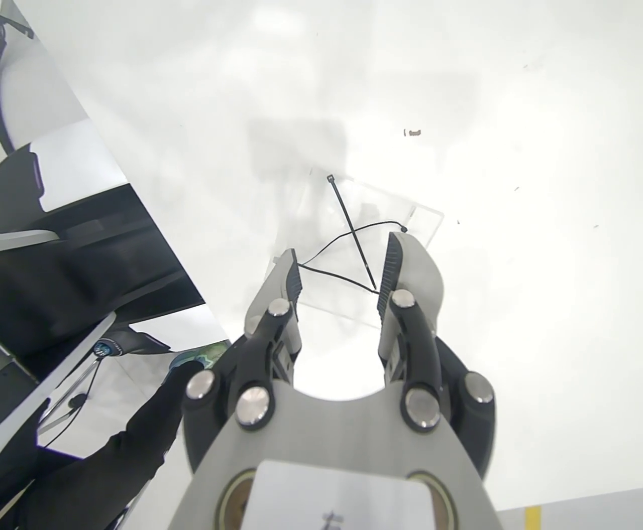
[request] Less than 30 centimeters from the camera: is that where the surface at column 356, row 205 is?
[reply] Yes.
[request] Let me know the depth of the surface at column 272, row 327.
[reply] 8.0 centimeters.
[request] The surface at column 141, row 263 vs the surface at column 184, row 481: is the first one farther from the camera?
[reply] No.
